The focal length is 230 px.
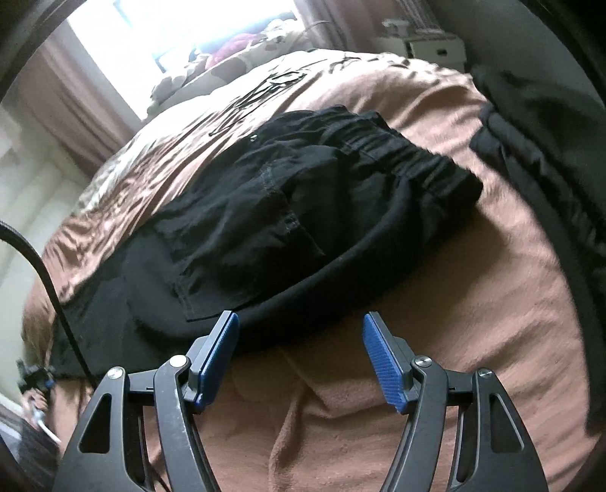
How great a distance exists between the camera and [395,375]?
0.07m

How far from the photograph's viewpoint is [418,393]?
6.1 cm

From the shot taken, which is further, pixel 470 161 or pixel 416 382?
pixel 470 161

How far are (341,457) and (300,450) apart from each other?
0.03 metres

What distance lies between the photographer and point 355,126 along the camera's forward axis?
0.697ft

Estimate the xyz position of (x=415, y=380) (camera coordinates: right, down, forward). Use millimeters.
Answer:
(41, 44, 67)

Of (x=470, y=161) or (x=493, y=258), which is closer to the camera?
(x=493, y=258)

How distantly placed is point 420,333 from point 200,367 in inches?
4.90

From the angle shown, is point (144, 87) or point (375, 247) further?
point (144, 87)

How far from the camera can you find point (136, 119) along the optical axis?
3.522 ft

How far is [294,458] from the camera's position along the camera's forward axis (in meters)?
0.11

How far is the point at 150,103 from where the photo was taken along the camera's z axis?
108.2 centimetres

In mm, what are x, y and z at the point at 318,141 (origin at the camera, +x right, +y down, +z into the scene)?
(20, -115, 222)

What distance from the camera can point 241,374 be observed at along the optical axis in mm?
161

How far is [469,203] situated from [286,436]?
0.20 metres

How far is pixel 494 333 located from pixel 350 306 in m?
0.10

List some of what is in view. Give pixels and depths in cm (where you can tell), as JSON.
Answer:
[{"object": "brown blanket", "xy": [435, 322], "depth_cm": 12.8}, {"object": "black cable", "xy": [45, 273]}, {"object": "black pants", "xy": [303, 197], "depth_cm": 17.9}, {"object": "bright window", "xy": [170, 30]}, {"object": "elastic waistband", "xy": [416, 162]}]

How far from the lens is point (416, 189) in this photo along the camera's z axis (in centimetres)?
15.1
